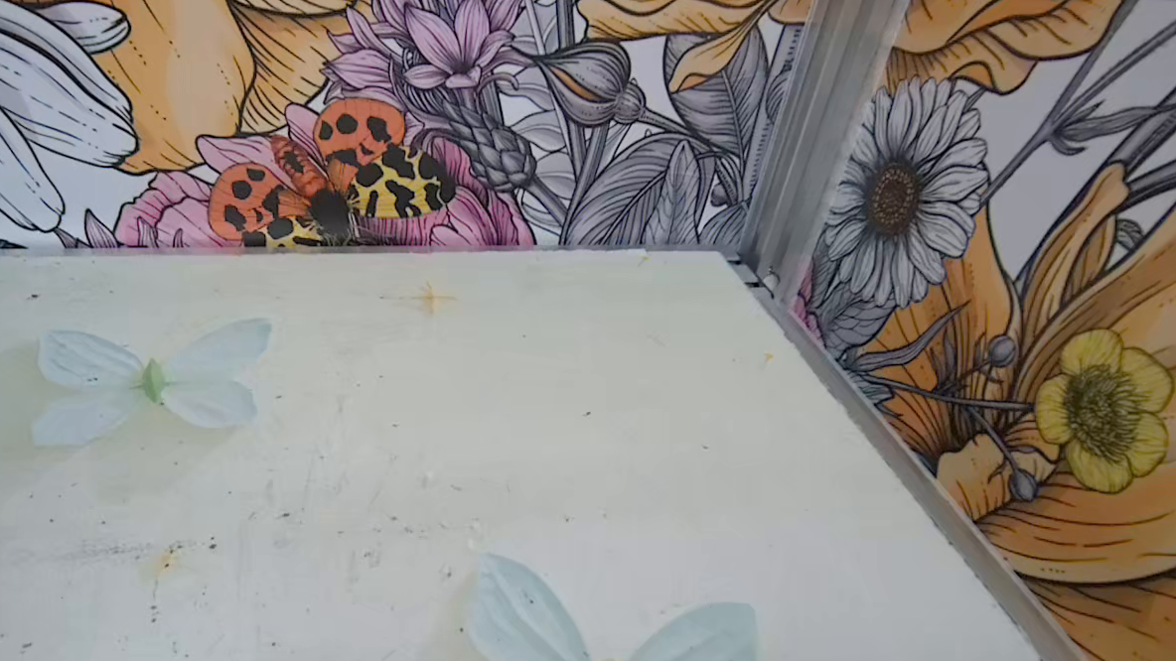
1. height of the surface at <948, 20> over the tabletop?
0.140 meters
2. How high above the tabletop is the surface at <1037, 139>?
0.112 meters
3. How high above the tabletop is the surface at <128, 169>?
0.027 meters
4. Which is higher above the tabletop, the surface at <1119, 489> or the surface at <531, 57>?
The surface at <531, 57>
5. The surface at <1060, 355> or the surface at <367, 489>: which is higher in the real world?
The surface at <1060, 355>
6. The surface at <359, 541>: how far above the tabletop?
0.000 meters
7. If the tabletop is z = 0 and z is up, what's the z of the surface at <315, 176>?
0.024 meters
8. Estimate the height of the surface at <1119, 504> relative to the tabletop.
0.016 meters
